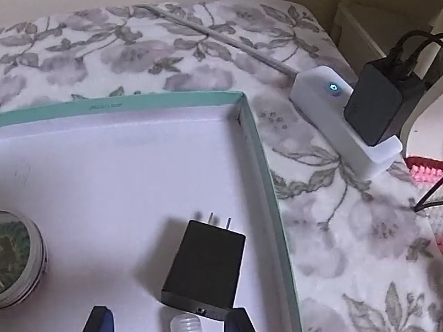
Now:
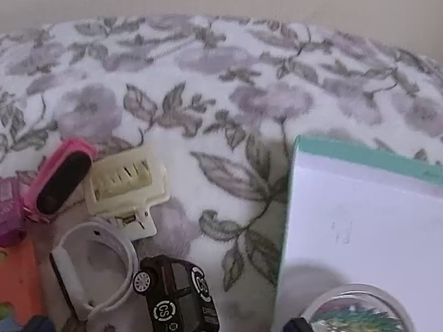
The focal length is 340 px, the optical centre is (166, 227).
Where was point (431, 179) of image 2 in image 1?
[101, 110]
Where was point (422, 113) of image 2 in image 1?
[132, 55]
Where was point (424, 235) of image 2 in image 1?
[97, 157]
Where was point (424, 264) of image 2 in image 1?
[93, 180]
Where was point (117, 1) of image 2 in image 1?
out of view
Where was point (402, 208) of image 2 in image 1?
[78, 142]
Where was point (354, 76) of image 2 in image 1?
[74, 47]
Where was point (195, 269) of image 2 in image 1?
out of view
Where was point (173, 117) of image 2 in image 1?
out of view
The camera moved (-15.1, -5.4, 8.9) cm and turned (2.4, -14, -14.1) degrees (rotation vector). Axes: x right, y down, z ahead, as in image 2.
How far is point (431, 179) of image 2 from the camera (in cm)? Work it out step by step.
Match in image 1: (101, 110)
Lens distortion: too large to triangulate
Depth by eye ≈ 18.4 cm
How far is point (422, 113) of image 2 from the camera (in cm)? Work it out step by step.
Match in image 1: (132, 55)
Lens distortion: too large to triangulate
Depth by eye ≈ 23.7 cm
